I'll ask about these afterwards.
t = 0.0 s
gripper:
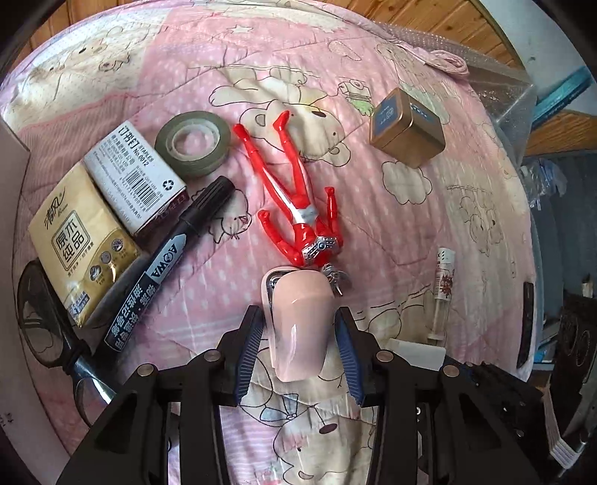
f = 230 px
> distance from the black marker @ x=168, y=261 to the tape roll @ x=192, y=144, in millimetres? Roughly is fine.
Roughly 76 millimeters
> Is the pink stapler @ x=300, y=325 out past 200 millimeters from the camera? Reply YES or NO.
NO
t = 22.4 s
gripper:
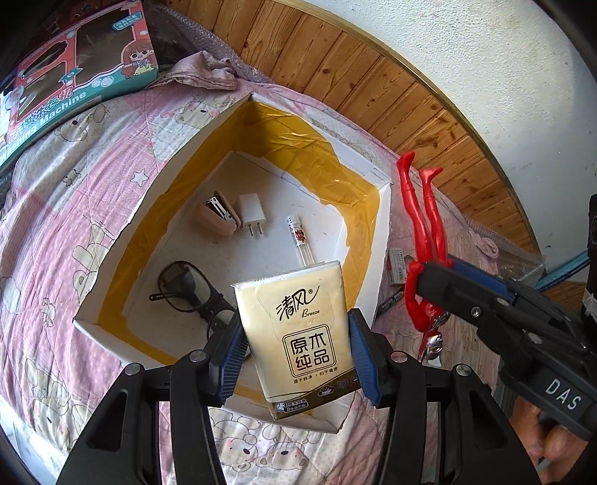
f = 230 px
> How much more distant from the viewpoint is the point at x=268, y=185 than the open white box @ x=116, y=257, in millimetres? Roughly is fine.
Roughly 200 millimeters
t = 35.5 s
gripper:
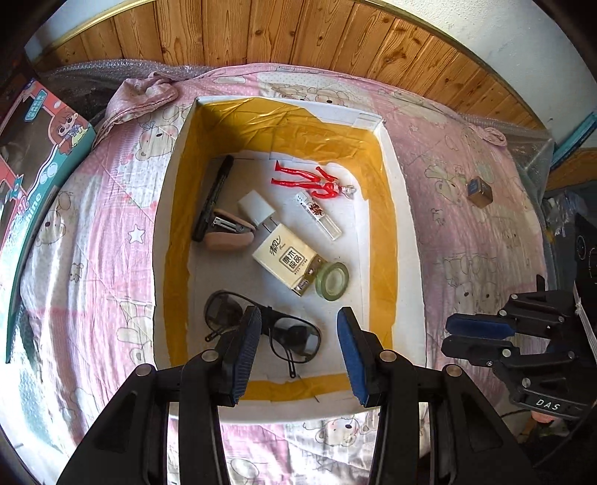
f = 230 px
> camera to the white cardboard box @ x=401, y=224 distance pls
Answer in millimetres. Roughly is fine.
Roughly 211 millimeters
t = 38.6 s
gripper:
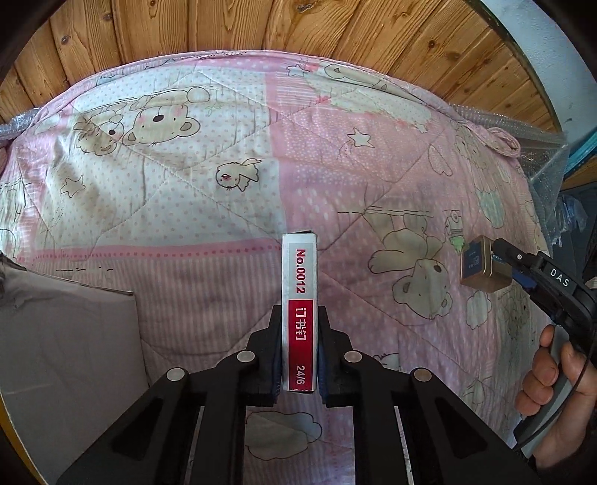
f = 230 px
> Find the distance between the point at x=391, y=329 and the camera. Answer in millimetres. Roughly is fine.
Roughly 172 millimeters
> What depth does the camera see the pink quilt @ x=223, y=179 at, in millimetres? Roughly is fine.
Roughly 164 millimeters
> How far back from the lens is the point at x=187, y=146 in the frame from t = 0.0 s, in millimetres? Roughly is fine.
Roughly 120 millimeters
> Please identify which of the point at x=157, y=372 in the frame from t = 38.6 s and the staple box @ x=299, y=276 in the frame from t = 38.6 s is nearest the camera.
The staple box @ x=299, y=276 in the frame from t = 38.6 s
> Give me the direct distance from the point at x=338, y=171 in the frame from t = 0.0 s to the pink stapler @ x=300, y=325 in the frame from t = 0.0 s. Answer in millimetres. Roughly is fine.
Roughly 109 millimeters
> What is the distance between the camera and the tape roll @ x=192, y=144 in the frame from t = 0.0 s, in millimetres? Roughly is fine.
Roughly 121 millimeters
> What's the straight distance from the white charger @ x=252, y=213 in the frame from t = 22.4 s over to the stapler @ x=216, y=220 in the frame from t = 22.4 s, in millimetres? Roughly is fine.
Roughly 49 millimeters
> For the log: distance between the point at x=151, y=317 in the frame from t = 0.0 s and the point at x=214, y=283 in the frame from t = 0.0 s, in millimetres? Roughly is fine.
Roughly 41 millimeters
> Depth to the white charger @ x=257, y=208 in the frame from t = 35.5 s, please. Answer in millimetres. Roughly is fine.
Roughly 278 millimeters
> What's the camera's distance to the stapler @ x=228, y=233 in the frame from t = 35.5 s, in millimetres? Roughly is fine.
Roughly 262 millimeters
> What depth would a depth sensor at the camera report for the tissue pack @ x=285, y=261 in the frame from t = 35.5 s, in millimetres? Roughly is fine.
Roughly 263 millimeters
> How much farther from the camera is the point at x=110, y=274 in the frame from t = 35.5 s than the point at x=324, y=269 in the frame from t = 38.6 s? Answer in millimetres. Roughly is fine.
68 millimeters
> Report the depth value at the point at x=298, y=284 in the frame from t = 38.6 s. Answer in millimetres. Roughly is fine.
Roughly 89 millimeters
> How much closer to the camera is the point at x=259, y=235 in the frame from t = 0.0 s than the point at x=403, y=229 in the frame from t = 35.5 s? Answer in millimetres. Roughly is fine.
79 millimeters
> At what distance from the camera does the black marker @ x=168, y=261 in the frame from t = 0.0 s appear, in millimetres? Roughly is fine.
Roughly 100 millimeters
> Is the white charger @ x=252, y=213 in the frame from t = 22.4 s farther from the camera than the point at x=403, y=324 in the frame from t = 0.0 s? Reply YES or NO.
YES
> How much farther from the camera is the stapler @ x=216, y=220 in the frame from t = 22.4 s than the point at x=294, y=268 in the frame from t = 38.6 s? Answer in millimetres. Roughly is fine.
175 millimeters
